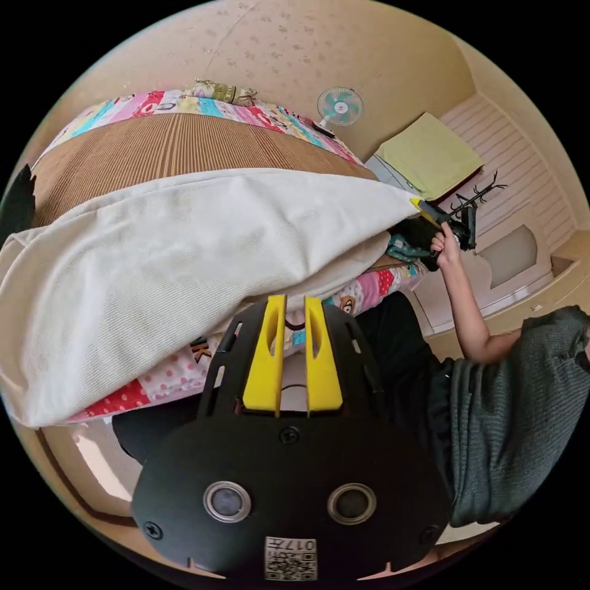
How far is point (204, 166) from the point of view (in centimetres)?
33.3

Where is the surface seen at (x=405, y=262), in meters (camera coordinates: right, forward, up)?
(0.482, 0.680, 0.175)

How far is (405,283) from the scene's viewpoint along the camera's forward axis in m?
0.647

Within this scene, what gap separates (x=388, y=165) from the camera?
5.535 feet

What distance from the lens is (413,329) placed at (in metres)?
0.549

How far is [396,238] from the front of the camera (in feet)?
1.835

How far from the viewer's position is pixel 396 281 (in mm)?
578

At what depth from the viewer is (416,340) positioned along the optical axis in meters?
0.519

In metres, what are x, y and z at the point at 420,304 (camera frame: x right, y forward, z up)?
(1.915, 2.308, -0.045)

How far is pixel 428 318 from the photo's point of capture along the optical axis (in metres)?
2.258

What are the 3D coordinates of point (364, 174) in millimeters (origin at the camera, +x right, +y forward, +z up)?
(475, 983, 903)

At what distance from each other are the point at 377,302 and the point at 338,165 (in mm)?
873

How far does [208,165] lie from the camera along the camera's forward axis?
0.341 metres
